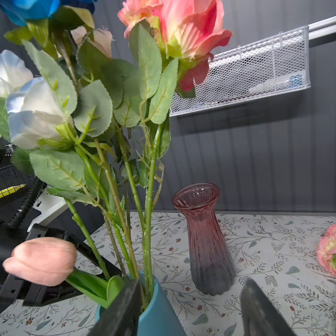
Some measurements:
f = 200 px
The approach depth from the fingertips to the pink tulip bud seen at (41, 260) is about 67 millimeters.
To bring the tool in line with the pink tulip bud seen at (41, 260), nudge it left.
